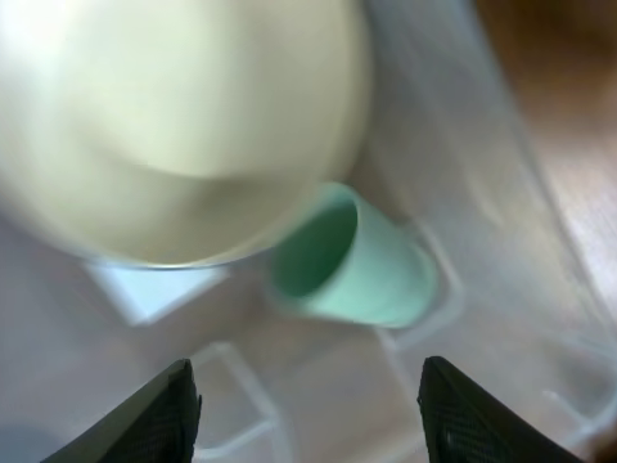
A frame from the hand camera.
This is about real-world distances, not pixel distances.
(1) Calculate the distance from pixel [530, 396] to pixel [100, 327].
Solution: 13.5 in.
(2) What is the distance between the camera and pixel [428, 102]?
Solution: 11.8 in.
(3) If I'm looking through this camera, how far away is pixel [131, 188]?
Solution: 10.1 in.
